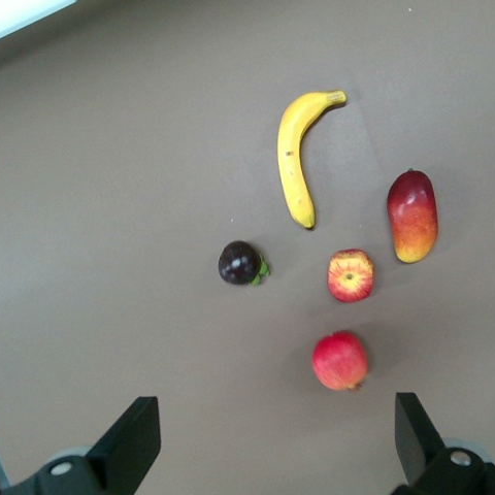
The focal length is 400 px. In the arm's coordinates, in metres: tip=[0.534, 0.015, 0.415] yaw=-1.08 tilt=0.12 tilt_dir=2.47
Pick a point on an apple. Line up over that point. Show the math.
Apple: pixel (351, 265)
Going straight down, the gripper lands at: (329, 259)
Gap right in the picture ≈ 0.028 m
Gap up in the picture ≈ -0.006 m
Picture right, in the arm's axes = (cos(yaw), sin(yaw)) = (cos(-1.08), sin(-1.08)) = (0.471, -0.882)
Picture up, in the arm's axes = (-sin(yaw), cos(yaw)) = (0.882, 0.471)
Move = gap right × picture right + gap up × picture up = 0.028 × (0.471, -0.882) + (-0.006) × (0.882, 0.471) = (0.008, -0.028) m
Target = tip + move = (0.534, 0.015) + (0.008, -0.028) = (0.542, -0.013) m
Distance to move = √(0.008² + (-0.028)²) = 0.029 m
Lined up before moving (within 0.02 m)? 0.029 ≥ 0.02, so no
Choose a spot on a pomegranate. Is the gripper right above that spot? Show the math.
Pomegranate: pixel (339, 365)
Going straight down, the gripper lands at: (329, 259)
Gap right in the picture ≈ 0.013 m
Gap up in the picture ≈ -0.142 m
Picture right, in the arm's axes = (cos(yaw), sin(yaw)) = (cos(-1.08), sin(-1.08)) = (0.471, -0.882)
Picture up, in the arm's axes = (-sin(yaw), cos(yaw)) = (0.882, 0.471)
Move = gap right × picture right + gap up × picture up = 0.013 × (0.471, -0.882) + (-0.142) × (0.882, 0.471) = (-0.119, -0.078) m
Target = tip + move = (0.534, 0.015) + (-0.119, -0.078) = (0.415, -0.063) m
Distance to move = √((-0.119)² + (-0.078)²) = 0.142 m
Lined up (within 0.02 m)? 0.142 ≥ 0.02, so no
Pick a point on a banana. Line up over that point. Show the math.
Banana: pixel (307, 107)
Going straight down, the gripper lands at: (329, 259)
Gap right in the picture ≈ -0.026 m
Gap up in the picture ≈ 0.201 m
Picture right, in the arm's axes = (cos(yaw), sin(yaw)) = (cos(-1.08), sin(-1.08)) = (0.471, -0.882)
Picture up, in the arm's axes = (-sin(yaw), cos(yaw)) = (0.882, 0.471)
Move = gap right × picture right + gap up × picture up = -0.026 × (0.471, -0.882) + 0.201 × (0.882, 0.471) = (0.165, 0.118) m
Target = tip + move = (0.534, 0.015) + (0.165, 0.118) = (0.699, 0.133) m
Distance to move = √(0.165² + 0.118²) = 0.203 m
Lined up before moving (within 0.02 m)? 0.203 ≥ 0.02, so no
